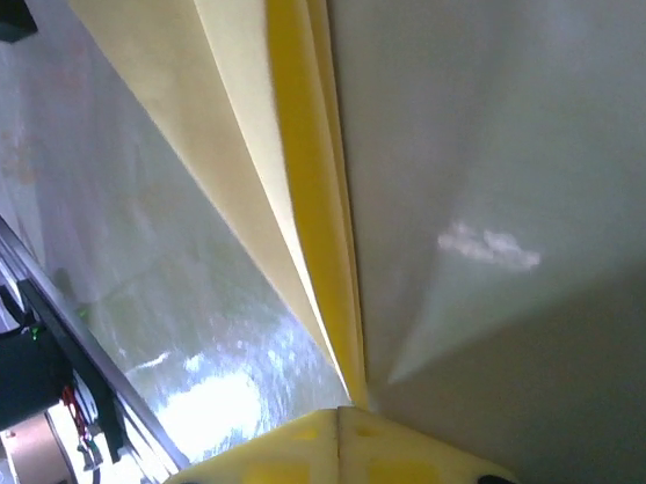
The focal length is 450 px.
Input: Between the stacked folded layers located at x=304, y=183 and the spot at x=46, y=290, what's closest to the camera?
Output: stacked folded layers located at x=304, y=183
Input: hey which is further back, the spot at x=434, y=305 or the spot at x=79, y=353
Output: spot at x=79, y=353
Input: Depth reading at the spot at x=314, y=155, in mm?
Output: 76
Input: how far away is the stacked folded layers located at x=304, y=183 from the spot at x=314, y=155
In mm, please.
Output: 6
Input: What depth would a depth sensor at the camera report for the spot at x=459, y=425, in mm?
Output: 73
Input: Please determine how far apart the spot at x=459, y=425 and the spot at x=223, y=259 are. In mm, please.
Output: 70
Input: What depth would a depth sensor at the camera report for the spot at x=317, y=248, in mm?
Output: 81
